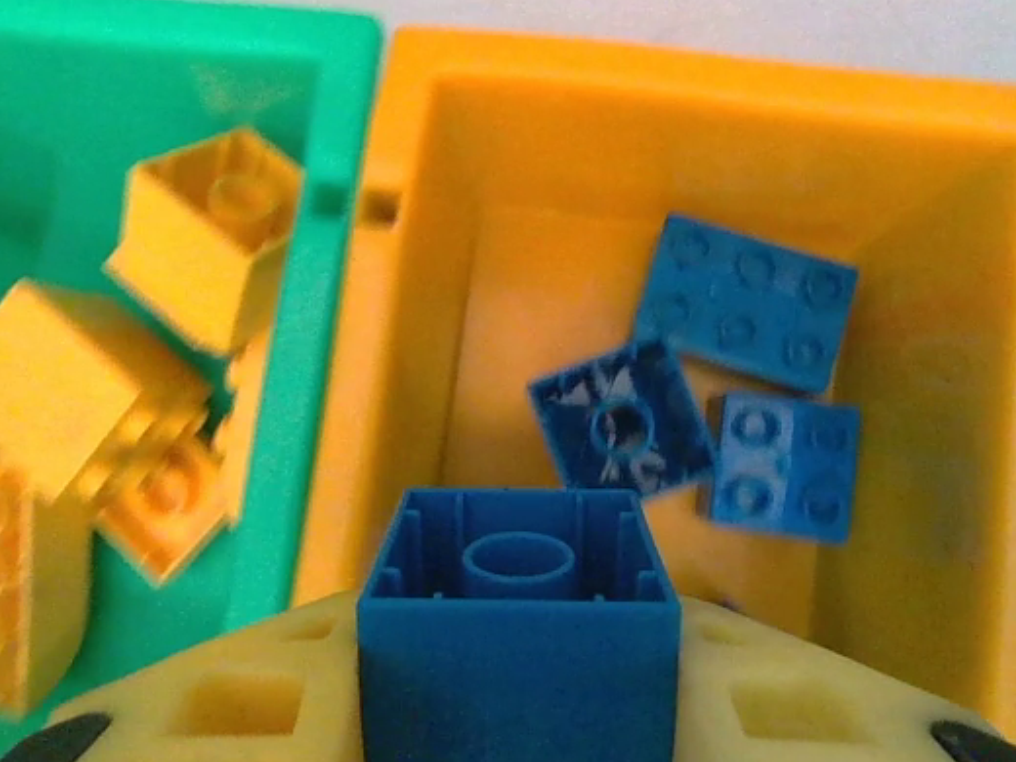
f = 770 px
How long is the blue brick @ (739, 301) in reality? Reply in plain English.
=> That's around 4.7 cm.
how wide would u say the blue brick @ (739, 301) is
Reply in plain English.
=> Around 3.0 cm, I'd say.
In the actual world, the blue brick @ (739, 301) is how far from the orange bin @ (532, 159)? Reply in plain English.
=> Estimated: 5.9 cm.
